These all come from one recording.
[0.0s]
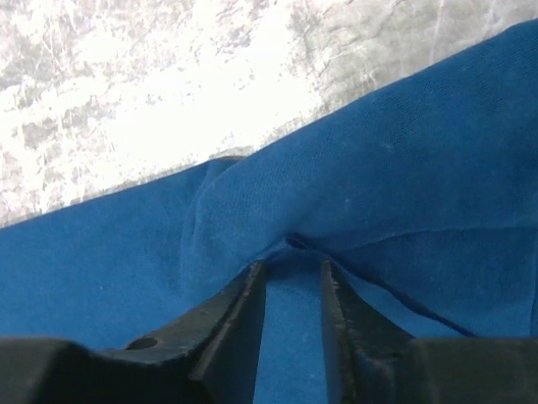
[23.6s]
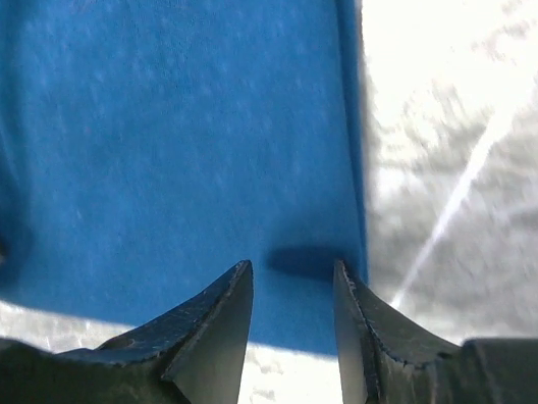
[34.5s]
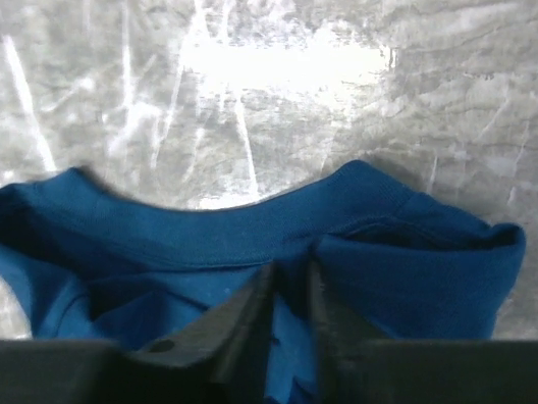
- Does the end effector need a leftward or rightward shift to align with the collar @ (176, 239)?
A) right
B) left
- B) left
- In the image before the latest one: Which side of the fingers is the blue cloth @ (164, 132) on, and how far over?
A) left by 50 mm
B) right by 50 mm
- A) left by 50 mm
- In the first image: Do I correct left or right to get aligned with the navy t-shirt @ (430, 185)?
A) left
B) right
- B) right
